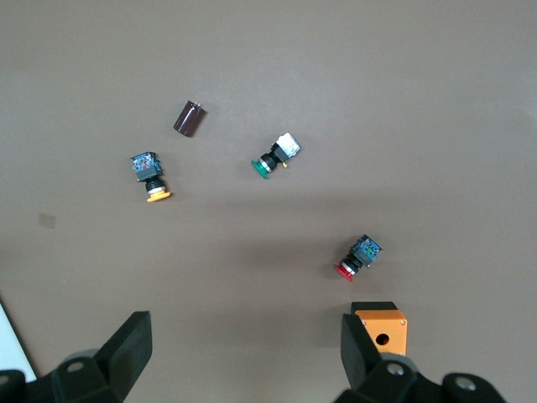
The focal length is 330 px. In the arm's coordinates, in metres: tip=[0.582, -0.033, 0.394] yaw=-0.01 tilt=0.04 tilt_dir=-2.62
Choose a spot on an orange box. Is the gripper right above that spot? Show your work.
Orange box: pixel (382, 329)
Going straight down, the gripper lands at: (270, 205)
Error right in the image: about 0.179 m
Error up in the image: about -0.196 m
Image right, in the arm's axes = (cos(yaw), sin(yaw)) = (cos(-0.01), sin(-0.01)) = (1.000, -0.010)
Image up, in the arm's axes = (-sin(yaw), cos(yaw)) = (0.010, 1.000)
Move = error right * image right + error up * image up = 0.179 * (1.000, -0.010) + (-0.196) * (0.010, 1.000) = (0.177, -0.198) m
Target = tip + move = (0.582, -0.033) + (0.177, -0.198) = (0.759, -0.231) m
Distance to move = sqrt(0.177^2 + (-0.198)^2) = 0.266 m
Lined up (within 0.02 m)? 0.266 >= 0.02, so no
